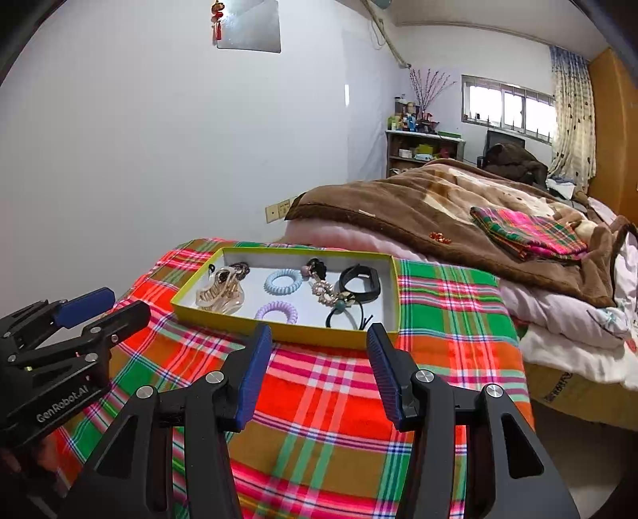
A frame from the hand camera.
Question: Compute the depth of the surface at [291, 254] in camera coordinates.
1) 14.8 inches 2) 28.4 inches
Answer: 1

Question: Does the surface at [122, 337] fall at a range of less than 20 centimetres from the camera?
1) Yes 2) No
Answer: 1

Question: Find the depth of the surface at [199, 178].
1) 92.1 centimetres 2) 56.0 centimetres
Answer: 1

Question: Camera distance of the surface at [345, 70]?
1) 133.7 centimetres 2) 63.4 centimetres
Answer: 1

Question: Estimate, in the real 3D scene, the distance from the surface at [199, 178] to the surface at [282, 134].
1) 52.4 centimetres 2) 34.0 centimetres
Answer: 1

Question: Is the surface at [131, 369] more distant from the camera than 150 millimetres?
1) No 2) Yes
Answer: 2

